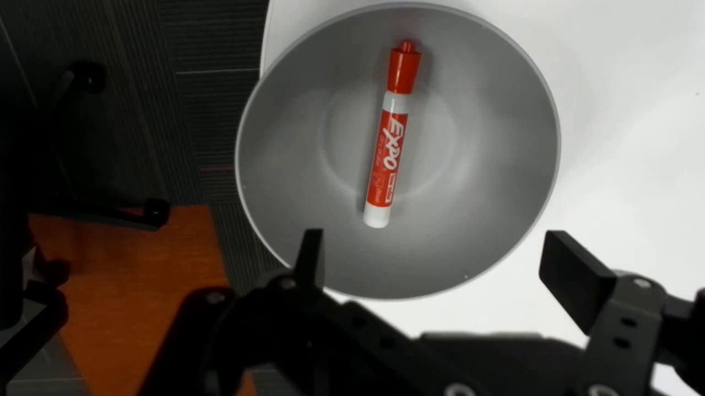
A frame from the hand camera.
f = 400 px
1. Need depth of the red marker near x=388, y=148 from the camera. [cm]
25.2 cm
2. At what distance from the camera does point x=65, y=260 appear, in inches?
46.6 in
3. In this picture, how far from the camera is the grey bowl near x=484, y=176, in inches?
10.4 in
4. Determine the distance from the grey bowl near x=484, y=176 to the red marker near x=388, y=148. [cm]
6.7 cm
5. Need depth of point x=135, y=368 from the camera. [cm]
138.7 cm
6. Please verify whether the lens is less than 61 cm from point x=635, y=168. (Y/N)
Y
